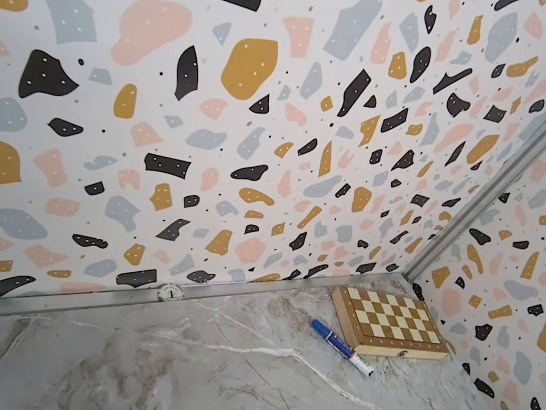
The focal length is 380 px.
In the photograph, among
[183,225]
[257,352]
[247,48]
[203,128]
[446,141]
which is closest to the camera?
[247,48]

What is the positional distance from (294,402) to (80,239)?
352mm

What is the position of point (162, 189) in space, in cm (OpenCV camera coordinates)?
(-13.2, -1.4, 46.5)

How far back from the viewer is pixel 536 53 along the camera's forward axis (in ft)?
1.878

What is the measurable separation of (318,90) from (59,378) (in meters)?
0.427

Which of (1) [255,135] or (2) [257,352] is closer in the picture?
(1) [255,135]

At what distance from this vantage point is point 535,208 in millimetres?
732

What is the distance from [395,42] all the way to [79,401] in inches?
20.68

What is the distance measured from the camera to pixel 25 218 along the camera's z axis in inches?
16.43

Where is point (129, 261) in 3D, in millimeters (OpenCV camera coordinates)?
(-198, 76, 527)

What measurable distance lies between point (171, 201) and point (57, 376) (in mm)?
225

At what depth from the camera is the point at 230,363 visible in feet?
1.708

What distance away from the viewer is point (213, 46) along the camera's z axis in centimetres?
37.6

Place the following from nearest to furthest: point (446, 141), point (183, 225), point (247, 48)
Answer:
point (247, 48)
point (183, 225)
point (446, 141)

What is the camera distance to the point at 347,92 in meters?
0.479

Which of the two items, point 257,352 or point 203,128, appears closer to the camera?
point 203,128

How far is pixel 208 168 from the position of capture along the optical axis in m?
0.473

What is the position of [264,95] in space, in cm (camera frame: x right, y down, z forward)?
(-0.8, -11.0, 43.6)

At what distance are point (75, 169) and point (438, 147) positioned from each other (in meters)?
0.538

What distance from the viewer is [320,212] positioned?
24.78 inches

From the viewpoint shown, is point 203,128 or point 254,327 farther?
point 254,327

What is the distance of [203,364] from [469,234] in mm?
650

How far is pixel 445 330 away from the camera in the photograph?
0.857 metres
